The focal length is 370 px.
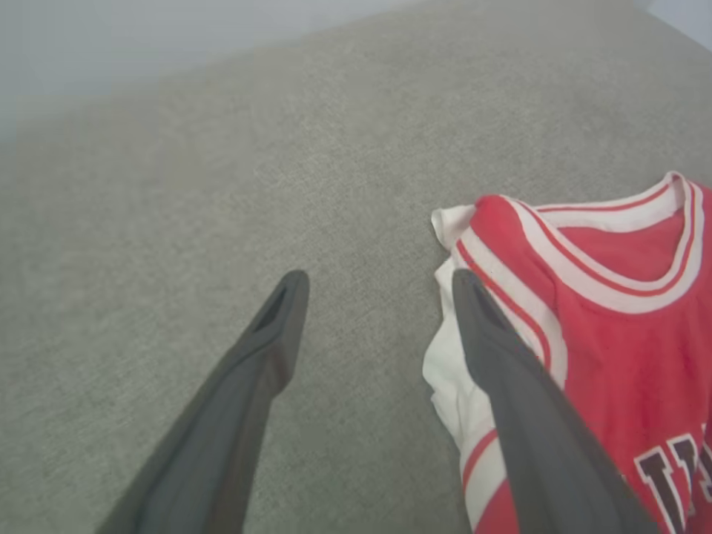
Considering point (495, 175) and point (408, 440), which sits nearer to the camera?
point (408, 440)

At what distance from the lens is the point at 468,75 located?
0.279 meters

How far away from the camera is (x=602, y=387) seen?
154 millimetres

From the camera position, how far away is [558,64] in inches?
11.61

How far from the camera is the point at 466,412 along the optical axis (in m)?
0.152

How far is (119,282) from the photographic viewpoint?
18.7 cm

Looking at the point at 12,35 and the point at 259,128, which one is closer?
the point at 259,128

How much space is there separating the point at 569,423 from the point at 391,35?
0.343 m

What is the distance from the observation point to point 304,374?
16.7 centimetres

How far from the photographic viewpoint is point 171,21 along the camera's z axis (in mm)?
394

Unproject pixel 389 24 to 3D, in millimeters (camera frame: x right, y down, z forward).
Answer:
(29, -222, 320)

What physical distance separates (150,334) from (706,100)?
0.477 metres

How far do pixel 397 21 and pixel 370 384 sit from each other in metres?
0.332

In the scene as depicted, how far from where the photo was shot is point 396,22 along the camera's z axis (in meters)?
0.328

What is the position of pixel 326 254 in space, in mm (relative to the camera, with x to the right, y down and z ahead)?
(-16, -7, 195)

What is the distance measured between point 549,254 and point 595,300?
0.033 metres

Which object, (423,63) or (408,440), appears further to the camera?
(423,63)

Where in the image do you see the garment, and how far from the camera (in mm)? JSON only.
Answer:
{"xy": [648, 325], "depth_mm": 172}
